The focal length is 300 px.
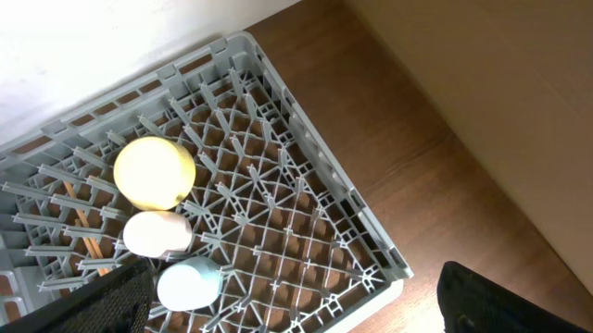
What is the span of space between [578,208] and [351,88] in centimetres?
39.6

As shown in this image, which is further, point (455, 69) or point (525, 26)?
point (455, 69)

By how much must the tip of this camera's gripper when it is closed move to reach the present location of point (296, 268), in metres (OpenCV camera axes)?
(0.004, 0.132, 0.389)

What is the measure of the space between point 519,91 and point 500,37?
7.7 cm

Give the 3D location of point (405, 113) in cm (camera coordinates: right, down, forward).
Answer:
(21.4, -10.0, 57.6)

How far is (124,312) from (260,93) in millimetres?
512

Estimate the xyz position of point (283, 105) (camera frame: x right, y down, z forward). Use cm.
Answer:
(-1.8, -10.1, 51.2)

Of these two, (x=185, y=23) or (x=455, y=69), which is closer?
(x=455, y=69)

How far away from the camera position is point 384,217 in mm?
518

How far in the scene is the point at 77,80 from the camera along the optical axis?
0.51 m

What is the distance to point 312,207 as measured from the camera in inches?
20.09

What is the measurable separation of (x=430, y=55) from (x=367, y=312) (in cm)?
43.8

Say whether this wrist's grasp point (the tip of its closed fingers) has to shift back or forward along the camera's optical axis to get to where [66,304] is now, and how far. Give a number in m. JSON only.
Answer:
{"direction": "back", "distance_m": 0.031}

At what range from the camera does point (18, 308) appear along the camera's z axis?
422 mm

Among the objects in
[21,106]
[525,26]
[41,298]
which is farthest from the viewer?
[21,106]

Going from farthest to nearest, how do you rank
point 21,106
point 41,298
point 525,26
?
point 21,106 > point 41,298 > point 525,26

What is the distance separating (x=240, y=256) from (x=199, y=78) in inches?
12.54

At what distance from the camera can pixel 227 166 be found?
52.7 cm

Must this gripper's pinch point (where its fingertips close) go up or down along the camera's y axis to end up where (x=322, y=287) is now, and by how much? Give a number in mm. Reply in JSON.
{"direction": "down", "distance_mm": 158}

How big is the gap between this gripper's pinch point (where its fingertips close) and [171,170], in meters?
0.40

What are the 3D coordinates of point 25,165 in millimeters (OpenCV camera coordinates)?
(-437, 0, 485)

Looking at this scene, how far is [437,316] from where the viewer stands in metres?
0.47

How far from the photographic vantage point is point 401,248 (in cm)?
50.3

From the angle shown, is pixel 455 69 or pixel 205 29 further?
pixel 205 29

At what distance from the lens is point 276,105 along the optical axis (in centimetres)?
54.6

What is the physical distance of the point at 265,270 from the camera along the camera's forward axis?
0.48 metres

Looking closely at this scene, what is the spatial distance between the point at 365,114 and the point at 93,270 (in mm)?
539
